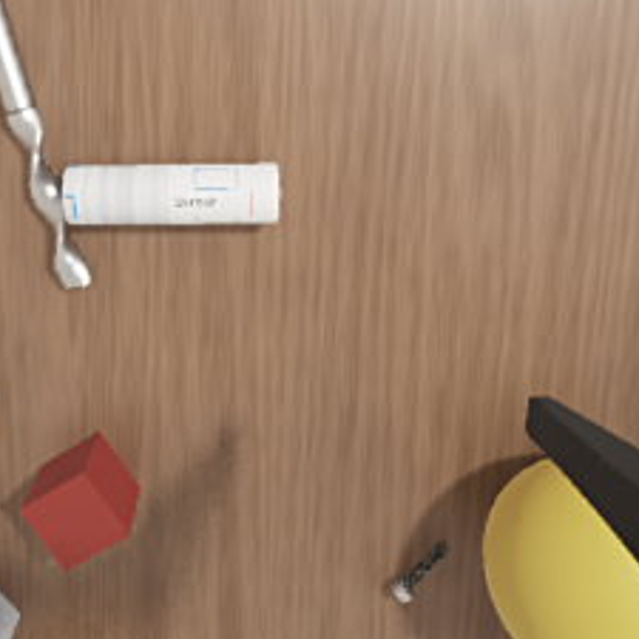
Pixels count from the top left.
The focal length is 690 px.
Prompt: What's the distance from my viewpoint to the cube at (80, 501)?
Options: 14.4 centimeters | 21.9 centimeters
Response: 21.9 centimeters

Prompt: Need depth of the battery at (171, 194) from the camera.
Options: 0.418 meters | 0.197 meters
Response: 0.197 meters

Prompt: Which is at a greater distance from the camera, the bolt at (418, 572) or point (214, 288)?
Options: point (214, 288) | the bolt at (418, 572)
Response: the bolt at (418, 572)

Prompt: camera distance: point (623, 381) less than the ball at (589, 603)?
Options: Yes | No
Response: No

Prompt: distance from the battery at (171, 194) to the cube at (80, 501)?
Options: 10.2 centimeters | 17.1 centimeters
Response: 10.2 centimeters

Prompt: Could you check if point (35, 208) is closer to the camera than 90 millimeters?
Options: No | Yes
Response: No

